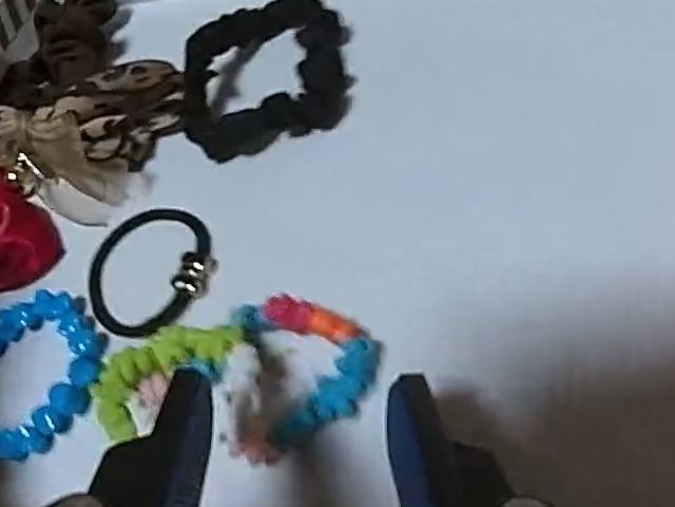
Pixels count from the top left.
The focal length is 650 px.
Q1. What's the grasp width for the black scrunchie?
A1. 2.2 in

